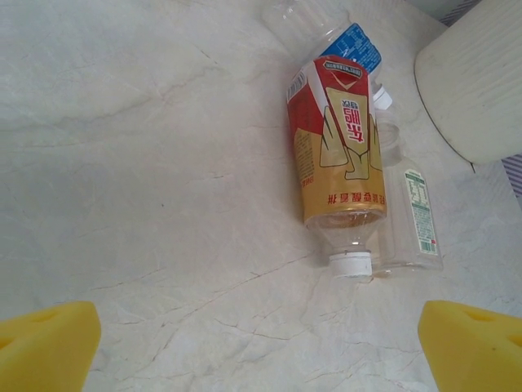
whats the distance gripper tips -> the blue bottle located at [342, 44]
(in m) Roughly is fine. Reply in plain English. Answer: Something like 0.28 m.
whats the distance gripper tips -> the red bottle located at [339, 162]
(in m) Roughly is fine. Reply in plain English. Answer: Something like 0.17 m.
